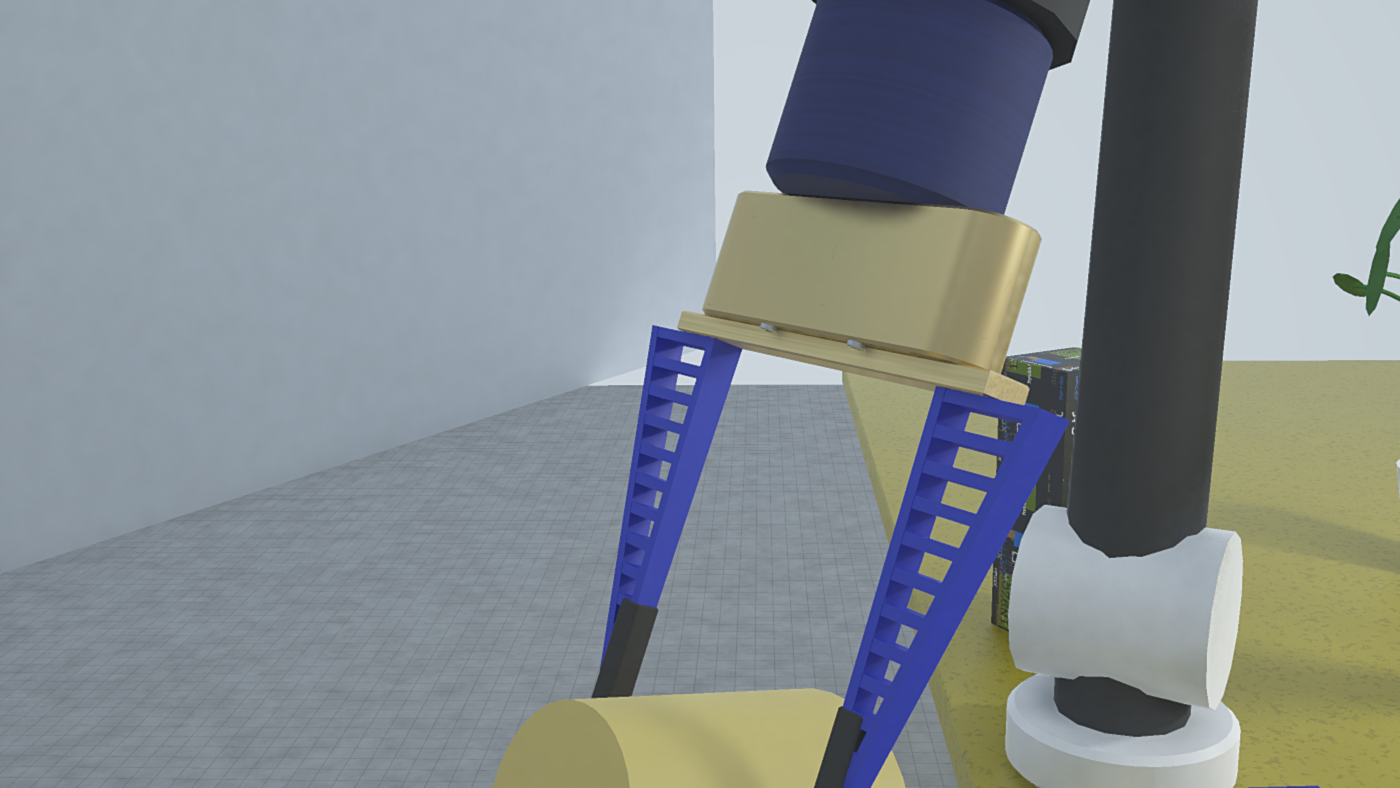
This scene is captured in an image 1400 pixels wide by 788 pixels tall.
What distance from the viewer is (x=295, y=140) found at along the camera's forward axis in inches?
150.04

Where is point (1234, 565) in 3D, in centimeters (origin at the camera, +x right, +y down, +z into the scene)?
(29.4, 9.4, 75.0)

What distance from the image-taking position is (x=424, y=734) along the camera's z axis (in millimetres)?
2334

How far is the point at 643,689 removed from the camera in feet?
8.201

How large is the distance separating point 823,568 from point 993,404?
2.856m

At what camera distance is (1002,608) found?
0.986m

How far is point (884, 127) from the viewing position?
32.9 cm

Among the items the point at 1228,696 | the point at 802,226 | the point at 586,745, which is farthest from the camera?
the point at 1228,696

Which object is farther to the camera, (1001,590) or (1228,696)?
(1001,590)

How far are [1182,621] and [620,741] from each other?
1.556 ft

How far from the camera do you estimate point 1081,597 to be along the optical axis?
734 millimetres

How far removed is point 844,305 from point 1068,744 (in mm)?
479

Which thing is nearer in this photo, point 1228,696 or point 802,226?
point 802,226

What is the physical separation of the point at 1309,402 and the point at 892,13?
154.0 cm

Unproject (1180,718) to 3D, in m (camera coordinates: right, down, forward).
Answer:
(0.266, 0.179, 0.753)

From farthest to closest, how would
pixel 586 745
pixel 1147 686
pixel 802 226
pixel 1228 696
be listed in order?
pixel 1228 696 > pixel 1147 686 > pixel 802 226 > pixel 586 745

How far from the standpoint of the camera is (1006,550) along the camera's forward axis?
975 millimetres

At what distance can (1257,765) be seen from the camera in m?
0.785

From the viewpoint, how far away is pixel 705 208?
5.808 meters

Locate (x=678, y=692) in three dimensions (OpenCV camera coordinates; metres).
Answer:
(-0.039, 0.544, 2.485)

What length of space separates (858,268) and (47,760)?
2311mm

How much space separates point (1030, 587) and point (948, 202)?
460mm
